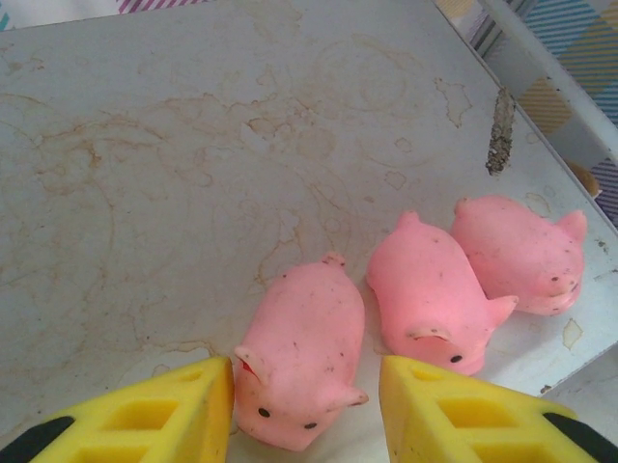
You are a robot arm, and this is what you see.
Input: How far is the surface at <327, 345> from where the picture was taken? [meters] Reply in plain English.
Output: In this image, the depth of the surface at <327, 345> is roughly 0.089 metres.
Input: Please report the distance between the lens and the surface at <323, 188>. [meters] Reply in plain English.
Output: Looking through the camera, the surface at <323, 188> is about 0.138 metres away.
Input: Which object lies further away from the lens, the surface at <342, 314> or the surface at <528, 127>? Reply in plain English.
Output: Between the surface at <342, 314> and the surface at <528, 127>, the more distant from the lens is the surface at <528, 127>.
Input: dist the surface at <311, 302> to the surface at <342, 314>? [meters] Reply in plain English.
Output: A straight line from the surface at <311, 302> to the surface at <342, 314> would be 0.008 metres long.
